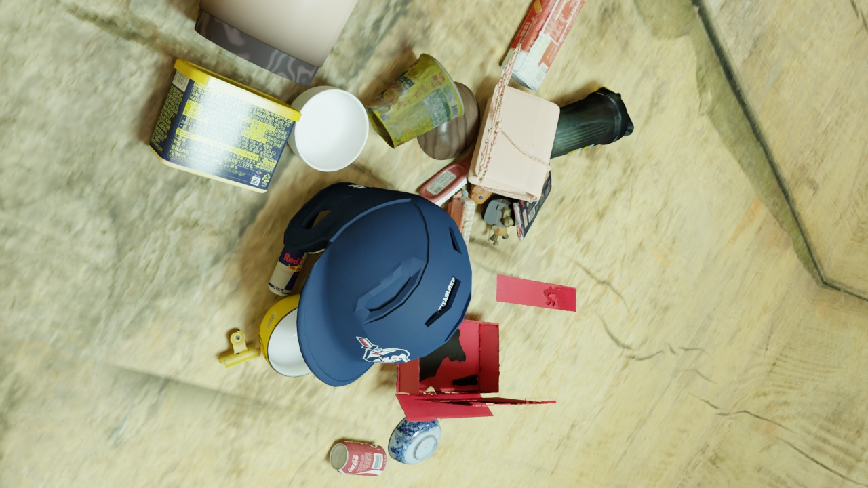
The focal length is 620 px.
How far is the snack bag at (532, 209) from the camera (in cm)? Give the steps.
Opposite edges: (551, 172), (517, 233)
Actual size: about 12.0 cm
Size in pixels = sqrt((551 - 517)^2 + (233 - 172)^2) = 70 px
Depth = focal length * actual size / size in pixels = 620 * 12.0 / 70 = 106.3 cm
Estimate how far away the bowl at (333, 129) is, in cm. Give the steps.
Opposite edges: (327, 86), (327, 172)
Actual size: about 10.9 cm
Size in pixels = 172 - 86 = 86 px
Depth = focal length * actual size / size in pixels = 620 * 10.9 / 86 = 78.6 cm
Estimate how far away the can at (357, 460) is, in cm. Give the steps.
Opposite edges: (328, 455), (386, 461)
Actual size: about 10.1 cm
Size in pixels = sqrt((386 - 328)^2 + (461 - 455)^2) = 58 px
Depth = focal length * actual size / size in pixels = 620 * 10.1 / 58 = 108.0 cm
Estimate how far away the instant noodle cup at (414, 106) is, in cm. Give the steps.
Opposite edges: (372, 123), (454, 82)
Actual size: about 12.4 cm
Size in pixels = sqrt((454 - 372)^2 + (123 - 82)^2) = 92 px
Depth = focal length * actual size / size in pixels = 620 * 12.4 / 92 = 83.6 cm
